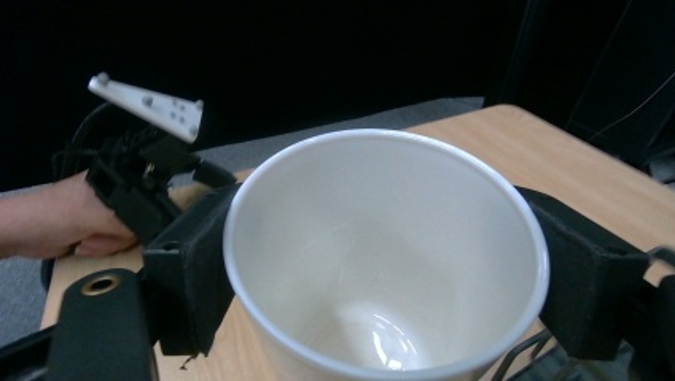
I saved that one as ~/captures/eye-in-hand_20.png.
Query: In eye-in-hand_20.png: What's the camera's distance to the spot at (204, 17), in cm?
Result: Around 90.1 cm.
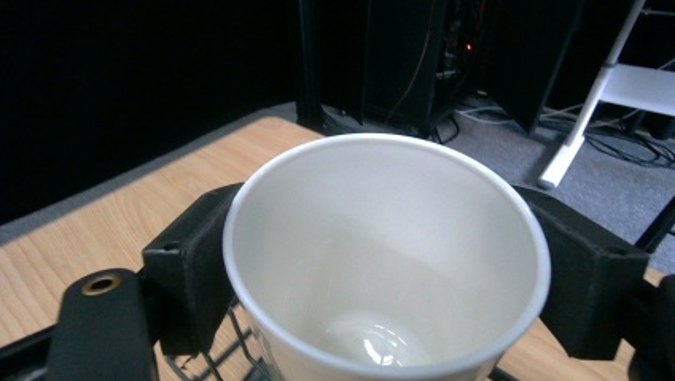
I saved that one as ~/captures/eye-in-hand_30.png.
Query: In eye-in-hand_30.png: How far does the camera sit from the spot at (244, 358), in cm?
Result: Around 25.7 cm.
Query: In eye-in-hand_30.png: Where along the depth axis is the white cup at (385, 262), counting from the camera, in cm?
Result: Around 13.3 cm.
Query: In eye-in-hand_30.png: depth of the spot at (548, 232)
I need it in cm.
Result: Around 7.8 cm.
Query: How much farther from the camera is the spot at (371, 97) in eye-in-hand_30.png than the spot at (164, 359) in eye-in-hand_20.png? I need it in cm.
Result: 122.5 cm.
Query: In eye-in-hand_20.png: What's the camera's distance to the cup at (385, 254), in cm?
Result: Around 13.1 cm.
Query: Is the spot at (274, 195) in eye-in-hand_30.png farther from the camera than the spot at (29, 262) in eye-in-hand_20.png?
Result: No.
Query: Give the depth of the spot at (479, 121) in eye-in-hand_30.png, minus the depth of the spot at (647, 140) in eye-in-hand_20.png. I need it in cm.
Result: 61.4 cm.
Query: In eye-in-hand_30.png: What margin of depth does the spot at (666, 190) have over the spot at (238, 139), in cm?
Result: Around 80.2 cm.
